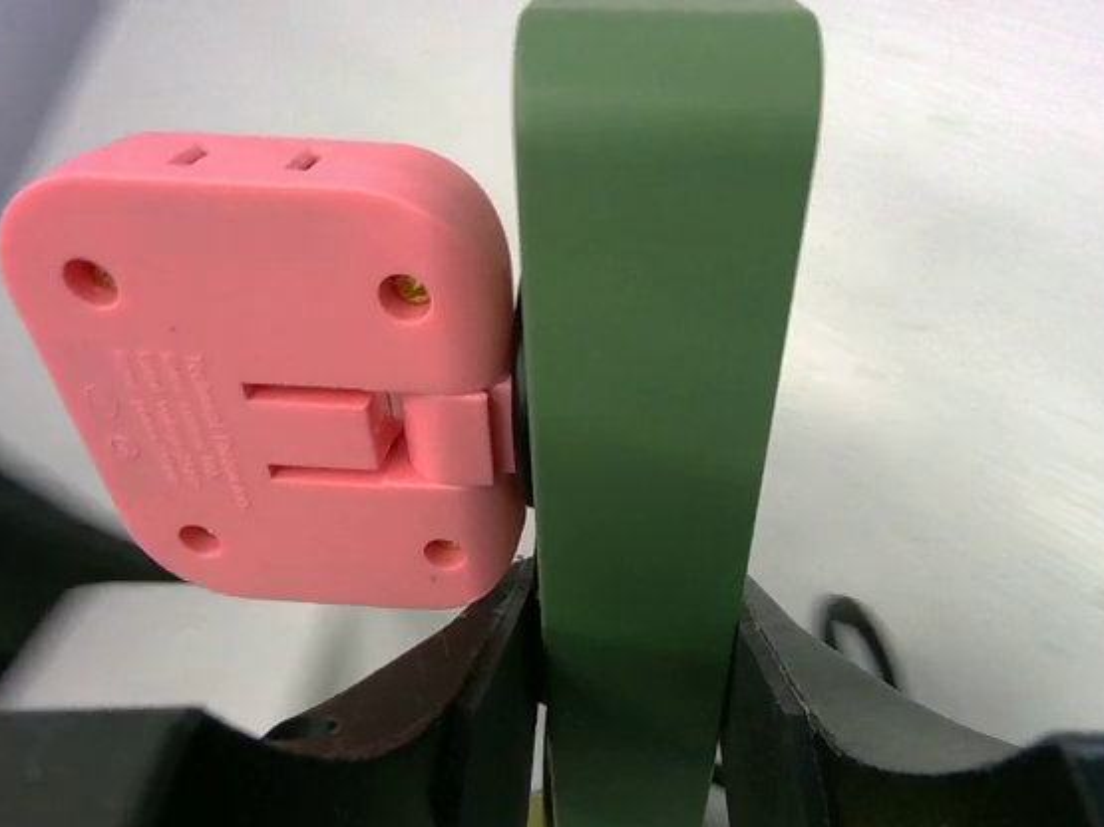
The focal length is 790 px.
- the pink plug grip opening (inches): 2.2
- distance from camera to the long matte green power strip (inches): 2.8
